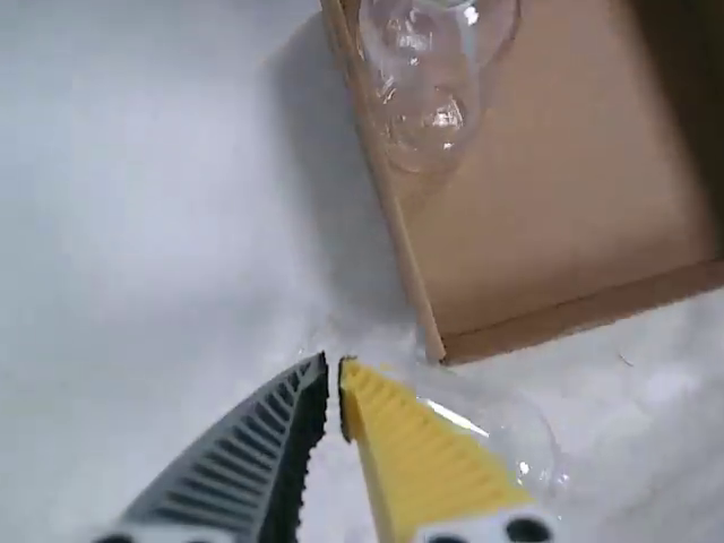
Prompt: Which is the closer of the two, the point at 459,247 or the point at 489,526?
Response: the point at 489,526

Prompt: How far into the scene is the point at 192,502, counting from the camera?
Response: approximately 7.9 cm

Prompt: Which of these two is further from the camera: the capless bottle at 515,434, the point at 272,437?
Response: the capless bottle at 515,434

Prompt: Is the camera more than 10 cm away from the point at 629,466? (yes/no)
Response: yes

Prompt: In this picture, how far from the camera is the point at 710,24?
Response: approximately 20.5 cm

Prompt: What distance is the point at 158,174 from the camera at?
Response: approximately 23.1 cm

